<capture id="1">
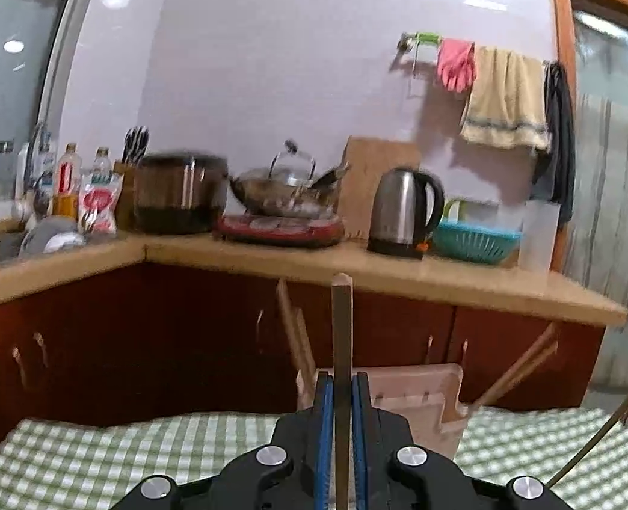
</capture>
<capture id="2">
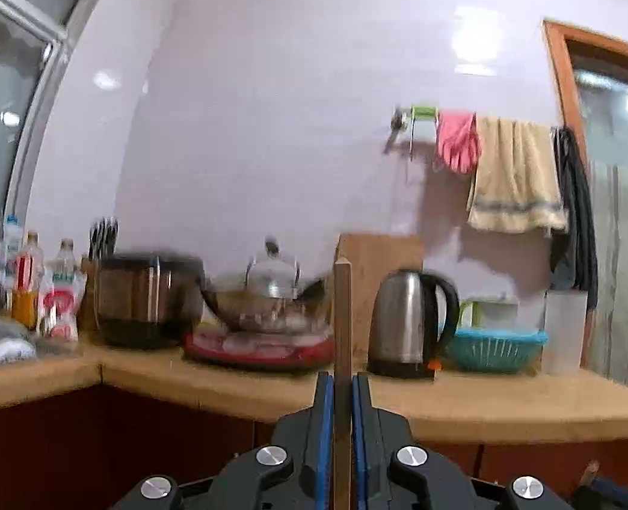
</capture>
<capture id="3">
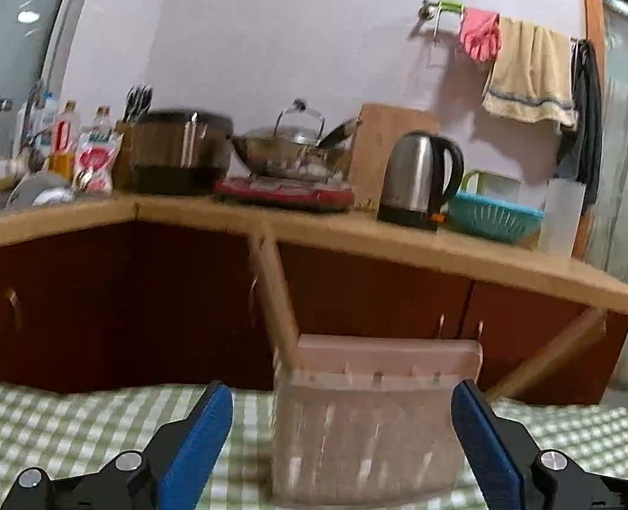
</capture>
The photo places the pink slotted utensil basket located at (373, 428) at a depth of 249 millimeters.
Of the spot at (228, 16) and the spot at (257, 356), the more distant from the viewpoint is the spot at (228, 16).
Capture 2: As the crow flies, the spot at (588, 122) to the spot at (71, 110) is 2075 millimeters.
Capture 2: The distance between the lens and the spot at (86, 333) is 888 millimeters.
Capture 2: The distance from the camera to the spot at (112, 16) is 1158 millimeters.
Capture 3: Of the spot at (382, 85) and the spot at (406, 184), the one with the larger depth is the spot at (382, 85).
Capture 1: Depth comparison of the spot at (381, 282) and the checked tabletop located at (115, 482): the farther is the spot at (381, 282).
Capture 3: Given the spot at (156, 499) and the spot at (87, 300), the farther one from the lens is the spot at (87, 300).
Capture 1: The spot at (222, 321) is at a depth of 818 millimeters.
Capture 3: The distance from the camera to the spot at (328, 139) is 734 millimeters.
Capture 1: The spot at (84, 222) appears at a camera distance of 951 millimeters.
